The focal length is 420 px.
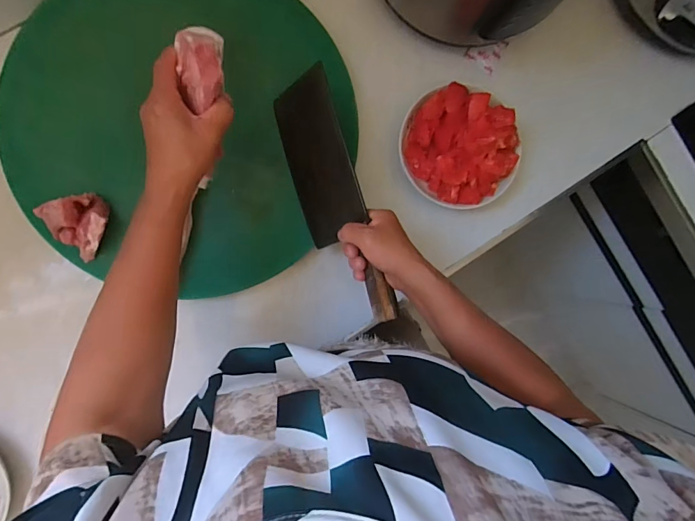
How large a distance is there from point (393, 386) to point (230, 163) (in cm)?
38.8

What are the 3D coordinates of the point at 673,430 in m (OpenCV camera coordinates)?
(0.862, 0.451, 1.108)

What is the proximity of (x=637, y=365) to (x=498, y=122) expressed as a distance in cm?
92.0

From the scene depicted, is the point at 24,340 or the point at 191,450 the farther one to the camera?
the point at 24,340

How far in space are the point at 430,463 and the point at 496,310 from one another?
57.71 inches

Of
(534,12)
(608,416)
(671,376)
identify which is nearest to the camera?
(534,12)

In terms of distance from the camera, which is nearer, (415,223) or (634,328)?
(415,223)

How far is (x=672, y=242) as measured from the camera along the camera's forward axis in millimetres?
725

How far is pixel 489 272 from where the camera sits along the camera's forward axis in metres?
1.50

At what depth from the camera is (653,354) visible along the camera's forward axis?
1.02 meters

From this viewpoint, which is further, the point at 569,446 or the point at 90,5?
the point at 90,5

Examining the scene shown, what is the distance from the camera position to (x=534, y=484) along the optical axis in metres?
0.20

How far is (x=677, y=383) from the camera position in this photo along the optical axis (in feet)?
3.29

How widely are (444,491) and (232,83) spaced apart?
0.53m

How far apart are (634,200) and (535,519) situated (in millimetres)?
738

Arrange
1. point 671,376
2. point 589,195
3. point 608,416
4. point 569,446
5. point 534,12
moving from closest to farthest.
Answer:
1. point 569,446
2. point 534,12
3. point 589,195
4. point 671,376
5. point 608,416

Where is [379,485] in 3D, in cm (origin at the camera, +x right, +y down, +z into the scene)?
(1.5, 10.6, 19.7)

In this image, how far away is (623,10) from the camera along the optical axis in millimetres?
610

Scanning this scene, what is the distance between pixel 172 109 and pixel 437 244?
402 millimetres

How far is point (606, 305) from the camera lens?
109.3 centimetres

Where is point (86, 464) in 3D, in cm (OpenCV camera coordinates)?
(-17.0, 13.3, 27.2)

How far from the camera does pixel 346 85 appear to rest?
57.0cm

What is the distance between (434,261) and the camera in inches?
24.94
